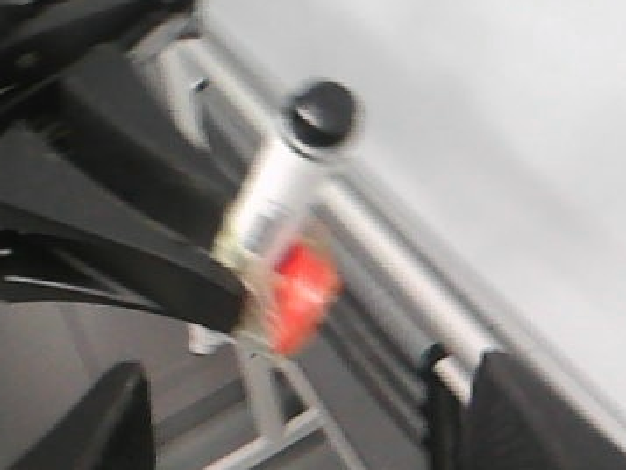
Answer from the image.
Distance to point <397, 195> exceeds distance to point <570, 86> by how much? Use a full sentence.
The range offset of point <397, 195> beyond point <570, 86> is 18.3 centimetres.
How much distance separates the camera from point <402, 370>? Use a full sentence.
In this image, the depth of point <402, 370> is roughly 60.0 centimetres.
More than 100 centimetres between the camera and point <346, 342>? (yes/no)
No
